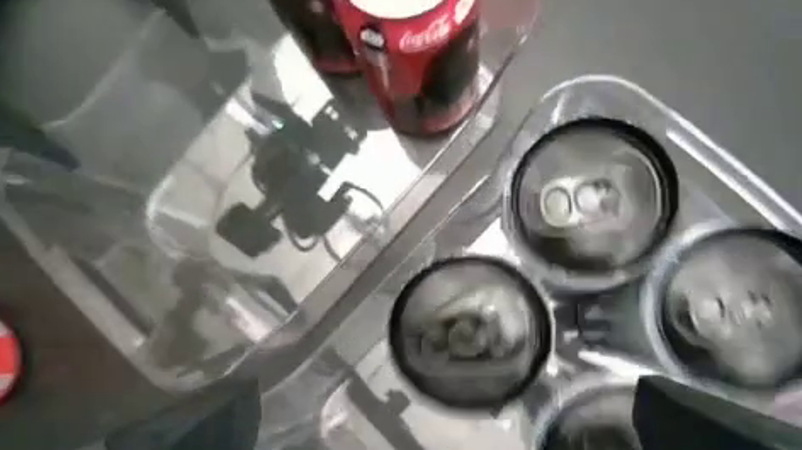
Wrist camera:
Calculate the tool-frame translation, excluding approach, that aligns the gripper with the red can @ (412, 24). 0.5 cm to the left, then 8.0 cm up
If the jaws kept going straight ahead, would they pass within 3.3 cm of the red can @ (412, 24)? No
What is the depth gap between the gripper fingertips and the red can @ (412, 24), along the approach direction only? 15.6 cm
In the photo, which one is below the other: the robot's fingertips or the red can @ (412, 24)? The robot's fingertips
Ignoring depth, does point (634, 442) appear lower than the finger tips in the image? Yes
